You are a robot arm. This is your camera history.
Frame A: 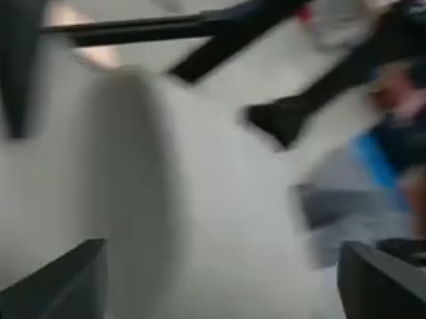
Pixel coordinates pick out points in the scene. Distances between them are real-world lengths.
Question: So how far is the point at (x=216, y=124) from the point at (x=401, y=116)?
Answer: Approximately 52 in.

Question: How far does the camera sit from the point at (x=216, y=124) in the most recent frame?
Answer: Approximately 6 in.

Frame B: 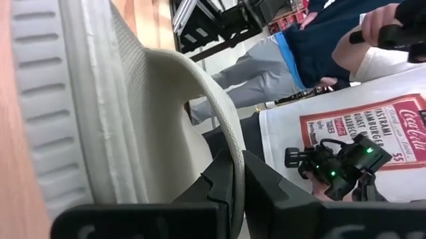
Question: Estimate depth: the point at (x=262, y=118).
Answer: Approximately 31 in.

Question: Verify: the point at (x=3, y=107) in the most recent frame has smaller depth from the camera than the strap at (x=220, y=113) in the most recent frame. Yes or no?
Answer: No.

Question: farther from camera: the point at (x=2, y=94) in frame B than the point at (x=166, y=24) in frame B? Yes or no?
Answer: No.

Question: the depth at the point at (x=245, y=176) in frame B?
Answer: Approximately 3 in.

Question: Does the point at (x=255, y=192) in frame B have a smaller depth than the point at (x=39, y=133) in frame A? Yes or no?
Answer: Yes.

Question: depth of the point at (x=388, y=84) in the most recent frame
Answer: Approximately 27 in.

